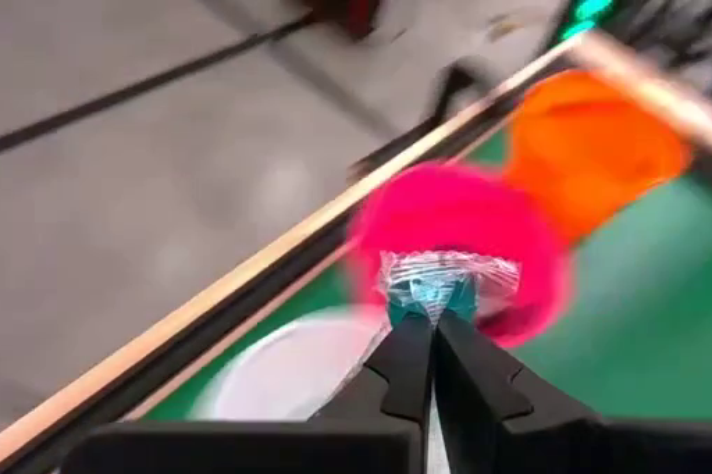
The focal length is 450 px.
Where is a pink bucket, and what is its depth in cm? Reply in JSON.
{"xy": [444, 207], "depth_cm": 36.2}
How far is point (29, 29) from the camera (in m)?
1.69
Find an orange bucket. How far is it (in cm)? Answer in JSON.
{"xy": [595, 150], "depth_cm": 48.3}
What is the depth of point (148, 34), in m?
1.80
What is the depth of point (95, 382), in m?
0.30
